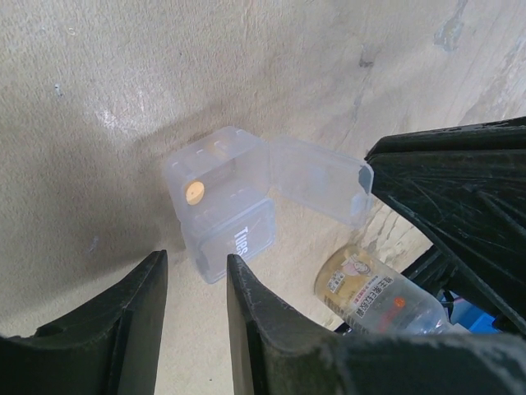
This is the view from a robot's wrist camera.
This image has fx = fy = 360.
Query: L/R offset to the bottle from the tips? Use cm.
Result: 11.3 centimetres to the right.
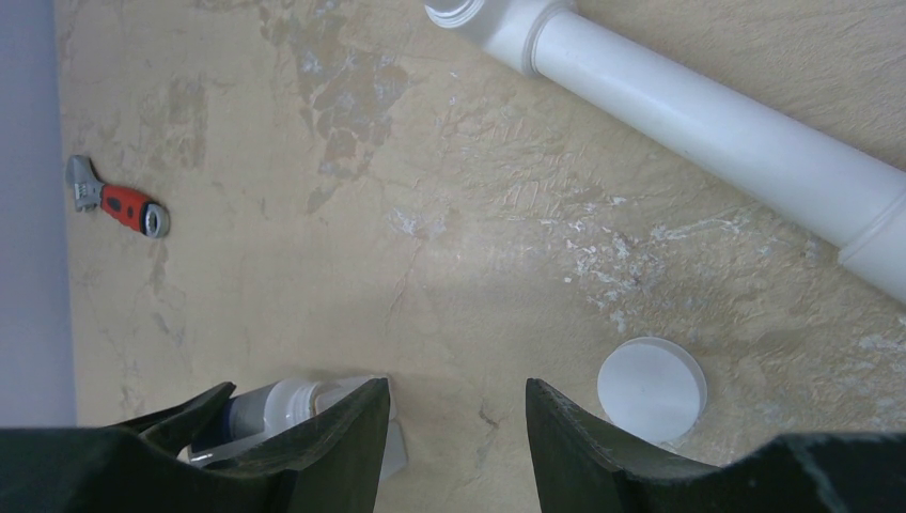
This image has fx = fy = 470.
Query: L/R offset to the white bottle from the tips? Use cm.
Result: 9.9 centimetres to the left.
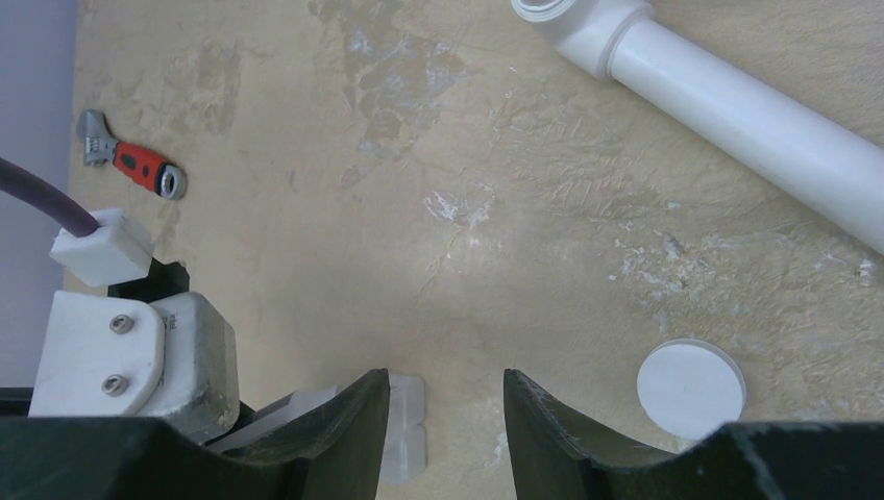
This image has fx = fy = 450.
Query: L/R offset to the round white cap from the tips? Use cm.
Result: 10.0 centimetres to the right.
